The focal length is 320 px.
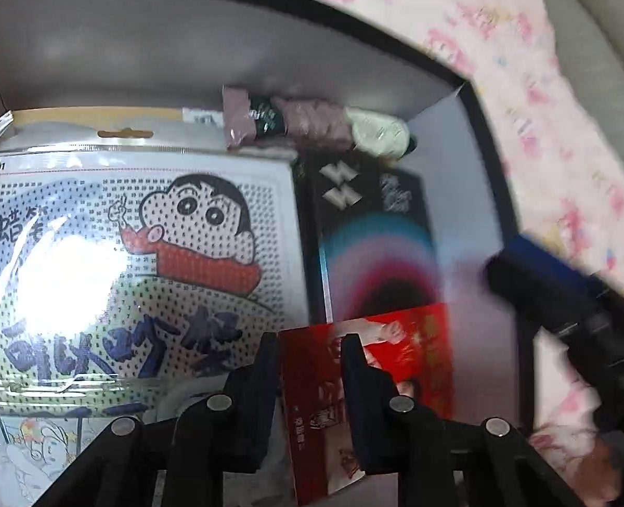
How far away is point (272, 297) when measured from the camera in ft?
0.492

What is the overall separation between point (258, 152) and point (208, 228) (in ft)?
0.174

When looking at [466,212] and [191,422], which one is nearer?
[191,422]

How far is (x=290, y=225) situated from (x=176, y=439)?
0.388 ft

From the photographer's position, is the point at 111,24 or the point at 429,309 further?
the point at 429,309

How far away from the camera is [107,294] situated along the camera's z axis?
0.113 m

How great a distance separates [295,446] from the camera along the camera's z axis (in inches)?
5.12

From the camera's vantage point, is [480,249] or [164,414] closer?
[164,414]

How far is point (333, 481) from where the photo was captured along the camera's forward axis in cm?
13.4

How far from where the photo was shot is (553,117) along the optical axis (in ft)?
1.290

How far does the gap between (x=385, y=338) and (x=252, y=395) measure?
107mm

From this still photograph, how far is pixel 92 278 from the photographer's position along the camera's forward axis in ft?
0.362

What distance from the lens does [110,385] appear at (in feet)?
0.341

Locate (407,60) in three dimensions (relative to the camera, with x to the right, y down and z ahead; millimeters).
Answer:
(58, -118, 163)

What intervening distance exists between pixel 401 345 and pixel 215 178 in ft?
0.457

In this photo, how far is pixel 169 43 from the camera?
0.124m

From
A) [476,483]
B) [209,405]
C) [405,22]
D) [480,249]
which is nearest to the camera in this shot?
[476,483]

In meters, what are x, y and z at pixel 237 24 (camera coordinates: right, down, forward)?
(-0.035, -0.111, 0.123)

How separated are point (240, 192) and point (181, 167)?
0.032 metres

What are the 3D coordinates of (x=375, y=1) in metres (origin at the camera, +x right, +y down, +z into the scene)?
(0.090, -0.353, 0.338)

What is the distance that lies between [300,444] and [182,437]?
0.086 meters

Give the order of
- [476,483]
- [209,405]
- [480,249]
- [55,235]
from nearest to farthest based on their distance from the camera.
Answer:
[476,483] → [209,405] → [55,235] → [480,249]

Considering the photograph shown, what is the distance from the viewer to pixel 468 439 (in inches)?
2.63
